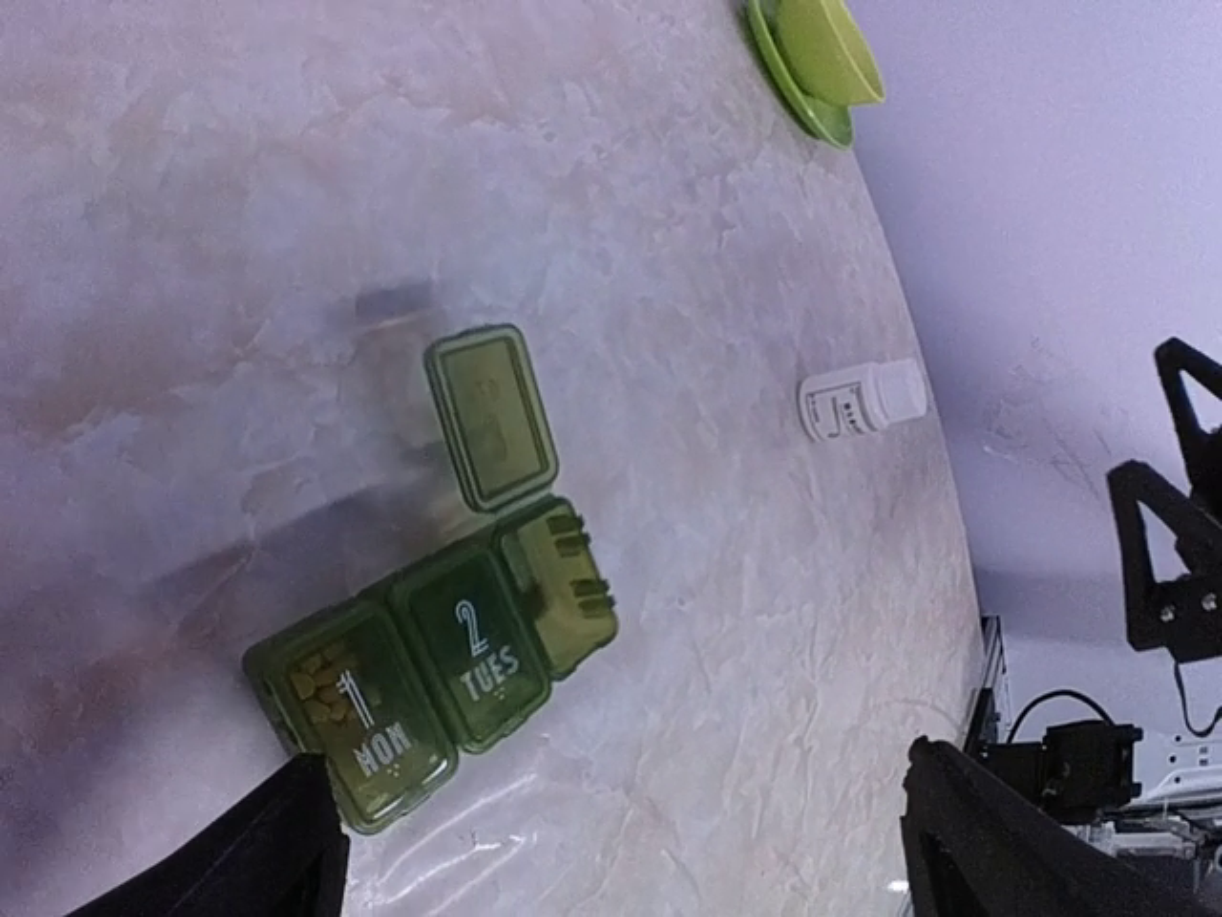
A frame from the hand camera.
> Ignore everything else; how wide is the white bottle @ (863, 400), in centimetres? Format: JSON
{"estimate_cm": 3.2}
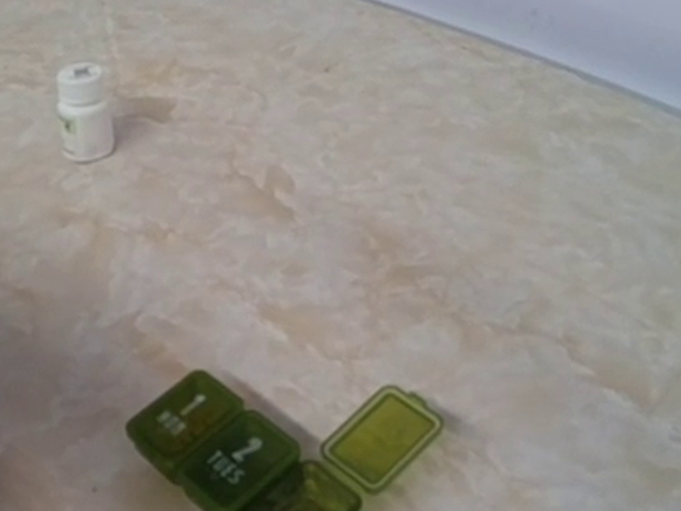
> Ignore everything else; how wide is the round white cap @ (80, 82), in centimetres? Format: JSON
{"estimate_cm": 2.4}
